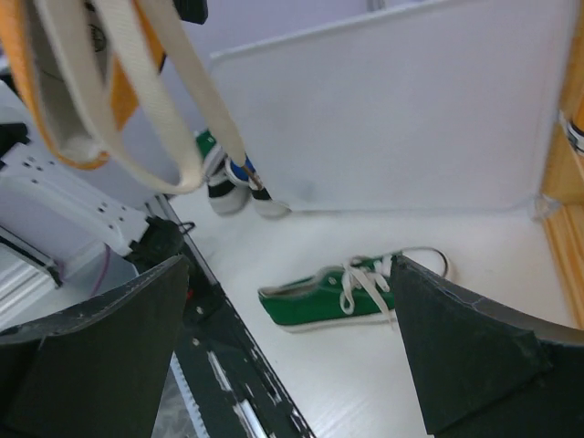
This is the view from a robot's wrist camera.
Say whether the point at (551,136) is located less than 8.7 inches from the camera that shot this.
No.
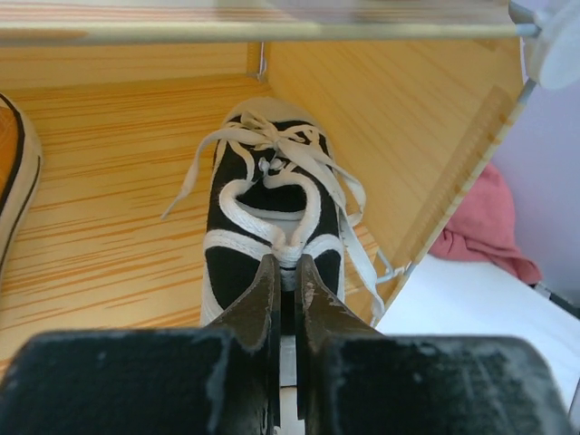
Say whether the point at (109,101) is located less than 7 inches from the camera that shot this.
No.
